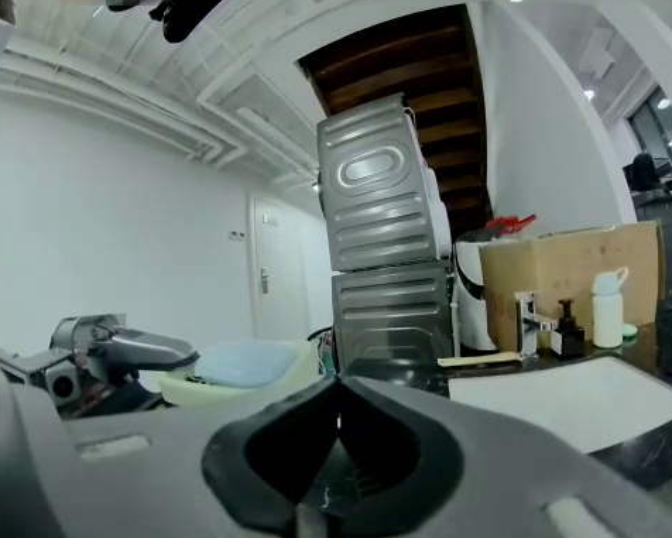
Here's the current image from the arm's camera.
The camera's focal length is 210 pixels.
Operator: farther from camera: the basket at pixel (195,387) or the point at (427,379)?
Options: the point at (427,379) | the basket at pixel (195,387)
Robot: the point at (427,379)
Operator: How far from the point at (281,250) is the basket at pixel (195,387)?
Options: 2.99 m | 1.90 m
Robot: 2.99 m
Operator: Who's farther from the camera here, the point at (438,206) or the point at (281,250)?
Options: the point at (438,206) | the point at (281,250)
Robot: the point at (281,250)
Operator: Give me the range from the camera to the point at (211,164).
Options: 1.16 m | 2.07 m
Robot: 2.07 m
Operator: Let me know the depth of the point at (206,326).
Options: 1.82 m | 1.09 m | 3.04 m | 0.65 m
Robot: 1.82 m
Operator: Can you tell if the point at (246,261) is more than 1 m away from the camera?
Options: No | Yes
Robot: Yes
